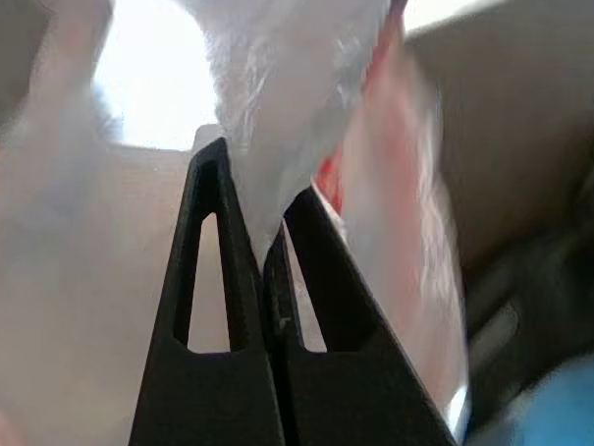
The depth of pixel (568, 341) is 12.8 inches.
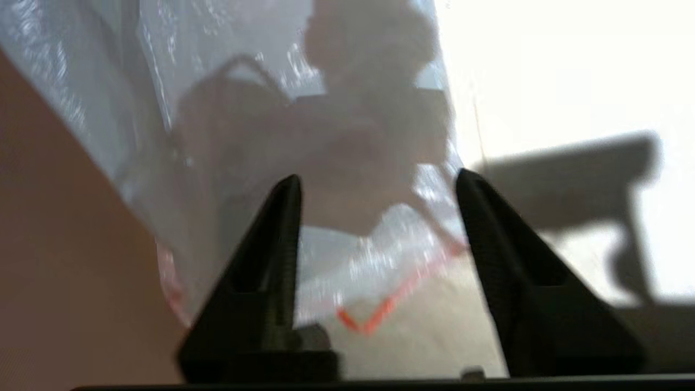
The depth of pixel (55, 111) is 11.6 inches.
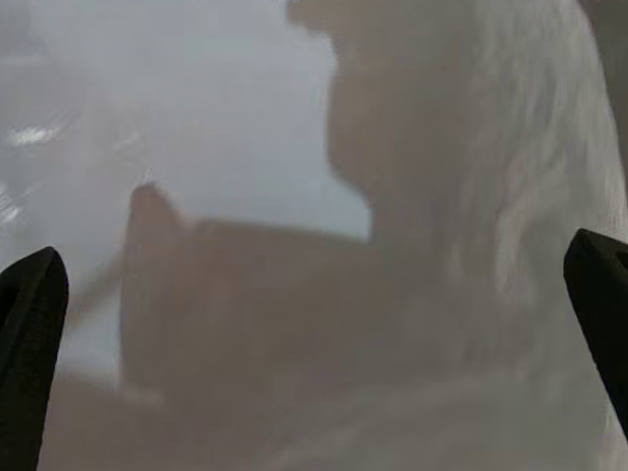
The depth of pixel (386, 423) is 9.9 inches.
